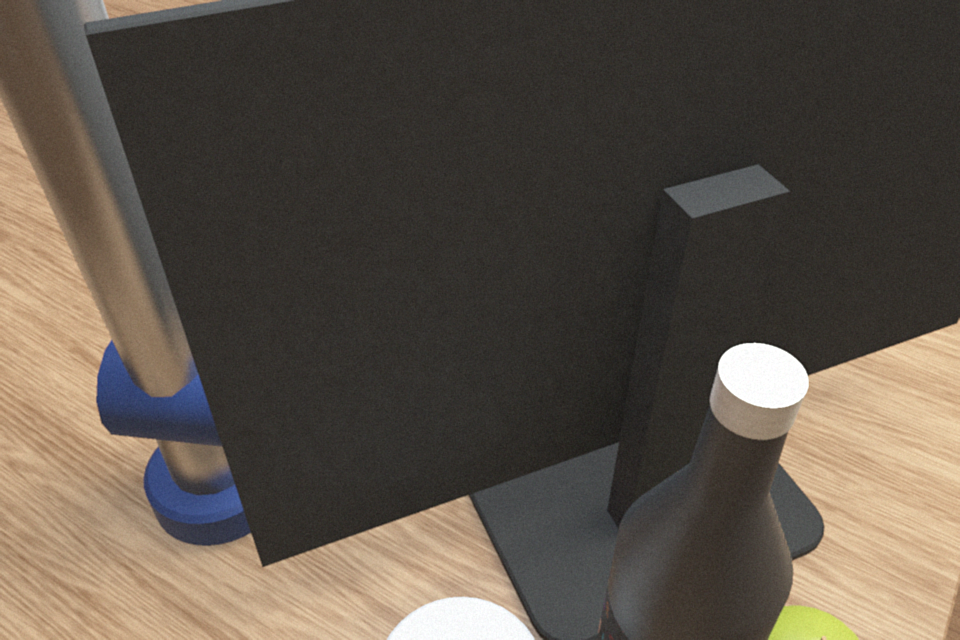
<question>Please tell me the depth of point (938,32) as seen from the camera.</question>
<answer>Approximately 42.1 centimetres.</answer>
<question>Work out which of the monitor located at (528,242) and point (942,584) is closer to the camera.</question>
<answer>The monitor located at (528,242).</answer>
<question>the bottle located at (713,518) or point (670,301) nearer to camera</question>
<answer>The bottle located at (713,518).</answer>
<question>camera to point (479,121) distance pls</question>
<answer>Approximately 34.8 centimetres.</answer>
<question>What is the direct line distance between point (479,121) and the monitor located at (528,242)?</question>
<answer>Approximately 7.4 centimetres.</answer>
<question>Which sits further from the lens, point (176,34) or point (810,349)?</question>
<answer>Point (810,349).</answer>
<question>From where this photo was taken, how far away is point (840,558)?</question>
<answer>Approximately 58.4 centimetres.</answer>
